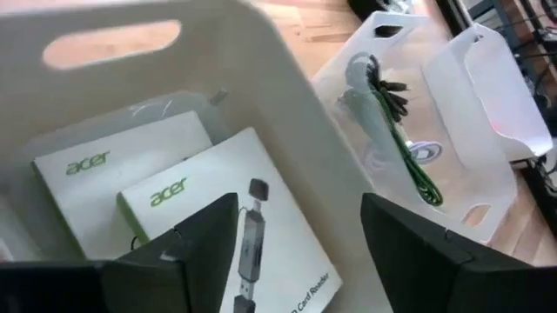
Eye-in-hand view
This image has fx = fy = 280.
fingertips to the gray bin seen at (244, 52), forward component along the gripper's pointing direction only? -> Around 79 mm to go.
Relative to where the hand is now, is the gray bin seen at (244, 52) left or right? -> I'm going with left.
